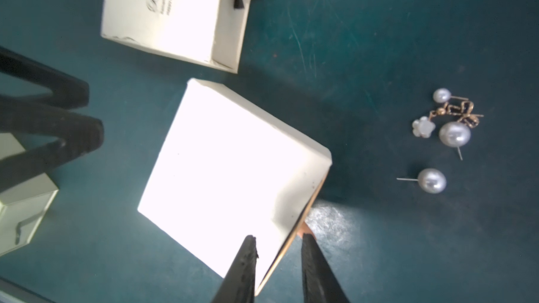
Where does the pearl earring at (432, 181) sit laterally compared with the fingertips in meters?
right by 0.096 m

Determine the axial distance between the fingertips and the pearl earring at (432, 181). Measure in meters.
0.033 m

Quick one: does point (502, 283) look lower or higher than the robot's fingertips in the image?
lower

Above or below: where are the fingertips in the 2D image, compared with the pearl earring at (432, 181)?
below

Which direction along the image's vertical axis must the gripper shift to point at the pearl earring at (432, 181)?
up

